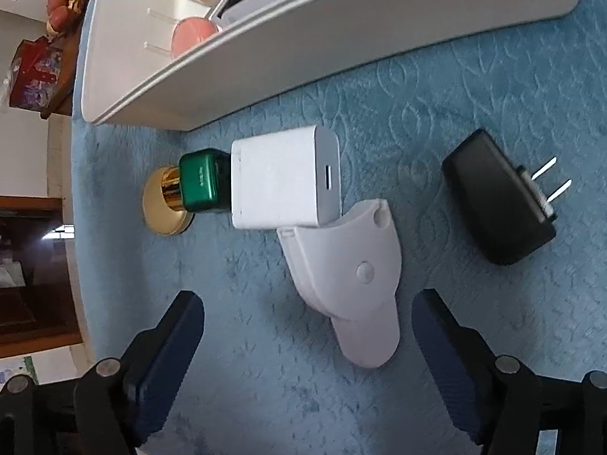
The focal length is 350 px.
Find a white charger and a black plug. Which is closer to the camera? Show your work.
White charger: at (286, 175), depth: about 16.3 cm
Black plug: at (508, 215), depth: about 12.0 cm
Depths: 12.0 < 16.3
Closer to the camera: black plug
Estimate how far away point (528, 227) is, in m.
0.115
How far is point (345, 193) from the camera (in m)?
0.177
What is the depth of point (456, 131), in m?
0.150
